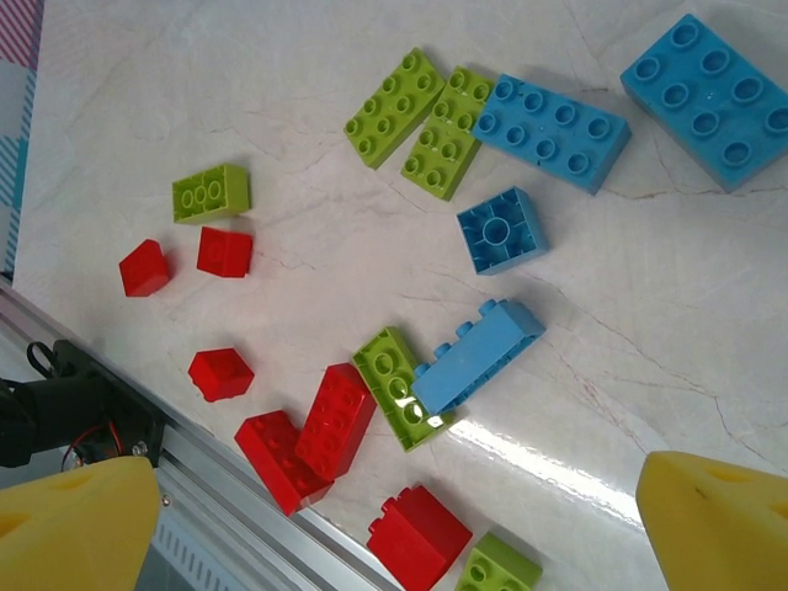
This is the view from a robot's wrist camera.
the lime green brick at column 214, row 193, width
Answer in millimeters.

I'd put it at 36 mm.

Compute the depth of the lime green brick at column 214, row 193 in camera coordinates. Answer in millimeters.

I'd estimate 348 mm.

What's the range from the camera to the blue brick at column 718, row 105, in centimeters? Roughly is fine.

Maybe 18 cm.

